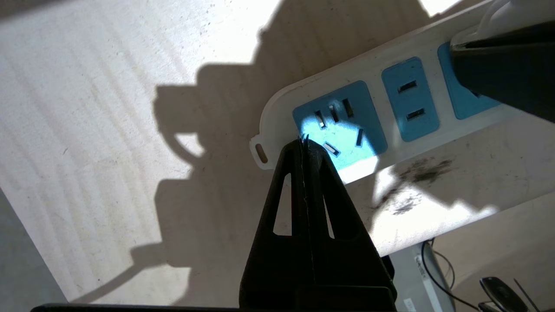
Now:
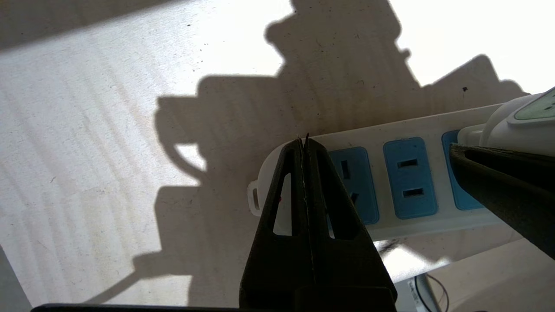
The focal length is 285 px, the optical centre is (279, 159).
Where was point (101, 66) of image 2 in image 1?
[106, 32]
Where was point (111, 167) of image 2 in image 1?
[122, 136]
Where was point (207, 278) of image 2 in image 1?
[222, 245]
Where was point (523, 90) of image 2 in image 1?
hidden
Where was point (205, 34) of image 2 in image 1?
out of view
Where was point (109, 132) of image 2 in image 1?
[119, 100]
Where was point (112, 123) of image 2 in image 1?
[121, 91]
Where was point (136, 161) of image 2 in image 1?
[147, 129]
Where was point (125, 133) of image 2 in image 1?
[135, 101]
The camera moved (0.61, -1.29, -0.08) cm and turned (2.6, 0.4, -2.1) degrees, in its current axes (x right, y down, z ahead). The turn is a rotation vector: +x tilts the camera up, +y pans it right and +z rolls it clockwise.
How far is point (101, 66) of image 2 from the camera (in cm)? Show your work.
Match in image 1: (106, 32)
Lens distortion: small
With the camera's turn undone = (106, 32) rotated by (-2.6, -0.4, 2.1) degrees = (111, 41)
Disparity in y = 41 - 66 = -25 px
Pixels from centre = 41 - 159 = -118 px
Depth = (focal length * move down - pixels from centre * move ahead) / disparity = (285 * (-1.29) - (-118) * (-0.08)) / (-25) = (-367.65 - 9.44) / (-25) = -377.09 / (-25) = 15.1 cm
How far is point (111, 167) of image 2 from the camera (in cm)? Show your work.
Match in image 1: (122, 136)
Lens distortion: small
With the camera's turn undone = (122, 136) rotated by (-2.6, -0.4, 2.1) degrees = (121, 143)
Disparity in y = 143 - 167 = -24 px
Pixels from centre = 143 - 159 = -16 px
Depth = (focal length * move down - pixels from centre * move ahead) / disparity = (285 * (-1.29) - (-16) * (-0.08)) / (-24) = (-367.65 - 1.28) / (-24) = -368.93 / (-24) = 15.4 cm
